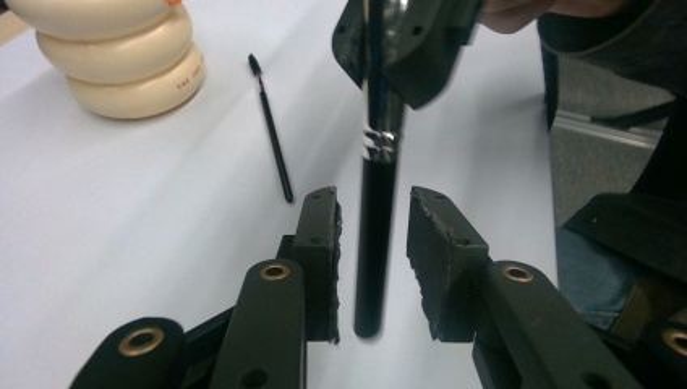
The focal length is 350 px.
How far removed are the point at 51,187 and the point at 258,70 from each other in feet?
0.589

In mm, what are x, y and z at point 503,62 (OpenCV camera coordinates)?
(154, -128, 337)

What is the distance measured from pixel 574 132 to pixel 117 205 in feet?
4.446

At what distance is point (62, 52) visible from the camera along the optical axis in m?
0.229

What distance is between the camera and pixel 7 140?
0.855 feet

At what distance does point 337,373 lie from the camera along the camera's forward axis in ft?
0.578

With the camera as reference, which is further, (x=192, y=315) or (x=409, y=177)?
(x=409, y=177)

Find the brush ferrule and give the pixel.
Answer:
[378, 145]

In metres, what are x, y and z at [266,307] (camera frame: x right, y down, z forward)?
(-0.013, 0.019, 0.060)

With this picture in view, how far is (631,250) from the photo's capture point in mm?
310

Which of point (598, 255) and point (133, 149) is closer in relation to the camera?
point (133, 149)

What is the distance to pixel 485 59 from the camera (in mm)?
339

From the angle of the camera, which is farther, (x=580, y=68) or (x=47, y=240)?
(x=580, y=68)

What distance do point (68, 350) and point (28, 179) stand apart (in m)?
0.134

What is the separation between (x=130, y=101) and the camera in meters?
0.258

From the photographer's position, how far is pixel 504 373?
6.2 cm

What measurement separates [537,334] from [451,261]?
0.022m

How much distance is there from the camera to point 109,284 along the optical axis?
7.84 inches

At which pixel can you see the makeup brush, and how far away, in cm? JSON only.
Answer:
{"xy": [375, 243], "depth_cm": 9.4}
